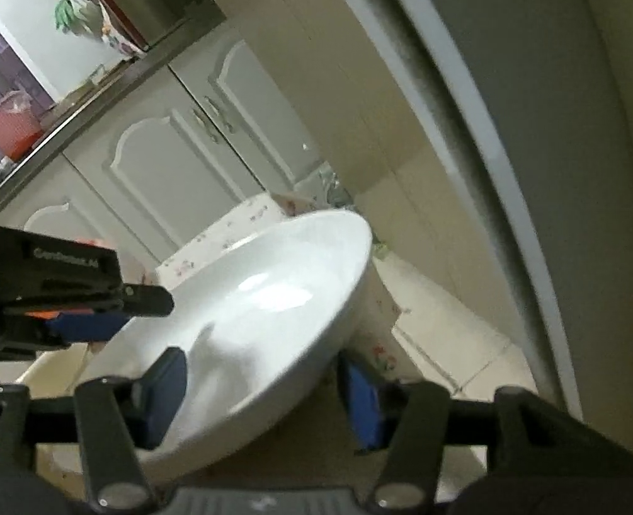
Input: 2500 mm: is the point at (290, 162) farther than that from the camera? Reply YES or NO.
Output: NO
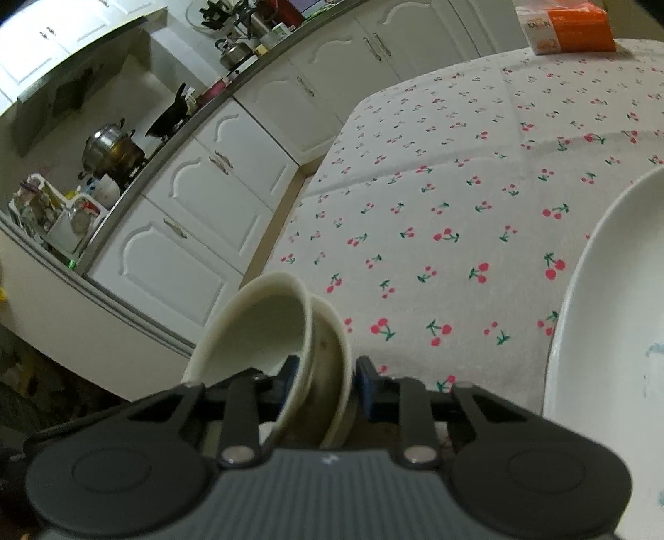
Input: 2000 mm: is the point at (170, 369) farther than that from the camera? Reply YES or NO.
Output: NO
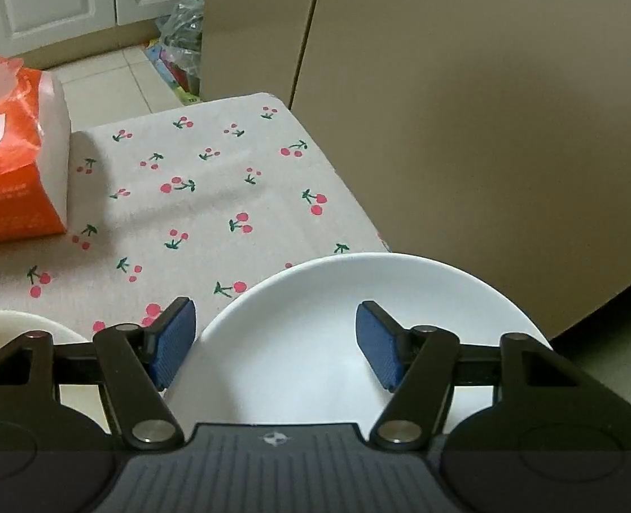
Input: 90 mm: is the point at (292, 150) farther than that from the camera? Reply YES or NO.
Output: YES
